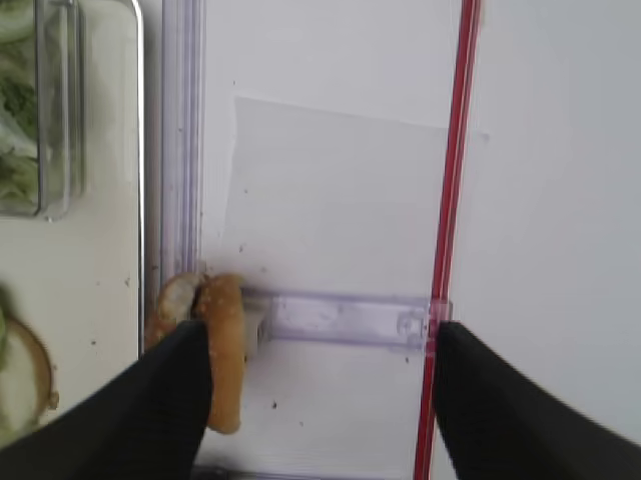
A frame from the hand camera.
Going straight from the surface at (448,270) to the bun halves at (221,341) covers fifteen centimetres.
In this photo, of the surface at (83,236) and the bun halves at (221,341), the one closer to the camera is the bun halves at (221,341).
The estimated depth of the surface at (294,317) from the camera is thirty-two centimetres.
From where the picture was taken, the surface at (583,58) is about twenty-nine centimetres away.
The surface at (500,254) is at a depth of thirty-one centimetres.
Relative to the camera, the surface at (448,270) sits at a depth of thirty-one centimetres.
